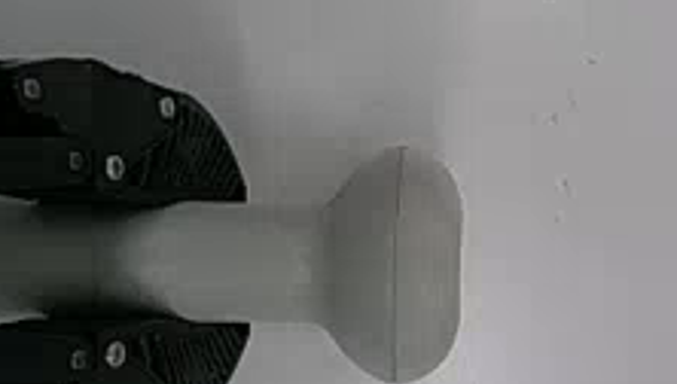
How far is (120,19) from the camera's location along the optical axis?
0.211m

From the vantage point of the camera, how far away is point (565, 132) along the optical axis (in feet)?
0.945

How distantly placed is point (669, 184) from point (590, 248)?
0.215 ft

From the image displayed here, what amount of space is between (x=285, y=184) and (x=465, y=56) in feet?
0.299

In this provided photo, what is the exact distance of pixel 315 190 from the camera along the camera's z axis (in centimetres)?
23.8

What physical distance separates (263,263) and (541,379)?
15.9cm

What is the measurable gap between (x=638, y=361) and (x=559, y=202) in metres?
0.100

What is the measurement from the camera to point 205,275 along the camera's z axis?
19.3 cm

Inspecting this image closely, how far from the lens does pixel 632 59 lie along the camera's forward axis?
307mm

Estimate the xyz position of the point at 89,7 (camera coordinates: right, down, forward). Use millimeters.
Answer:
(-69, -51, 208)

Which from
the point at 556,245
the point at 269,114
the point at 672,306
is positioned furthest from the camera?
the point at 672,306

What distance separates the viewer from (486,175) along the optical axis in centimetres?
27.0

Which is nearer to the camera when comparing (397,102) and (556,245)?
(397,102)

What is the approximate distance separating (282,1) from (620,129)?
0.171m

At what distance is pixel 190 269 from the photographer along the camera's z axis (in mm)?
193

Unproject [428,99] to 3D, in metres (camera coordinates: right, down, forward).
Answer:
(0.035, -0.036, 0.257)

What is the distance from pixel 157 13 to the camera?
216 millimetres

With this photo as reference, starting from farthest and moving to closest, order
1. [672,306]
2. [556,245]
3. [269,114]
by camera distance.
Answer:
[672,306] > [556,245] > [269,114]

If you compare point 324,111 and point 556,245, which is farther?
point 556,245

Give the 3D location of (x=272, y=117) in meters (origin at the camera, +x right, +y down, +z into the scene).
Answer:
(-0.021, -0.024, 0.231)

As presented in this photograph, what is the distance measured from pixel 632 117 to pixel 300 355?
0.196 metres

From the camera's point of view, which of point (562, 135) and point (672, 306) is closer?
point (562, 135)

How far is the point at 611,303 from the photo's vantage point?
0.995ft
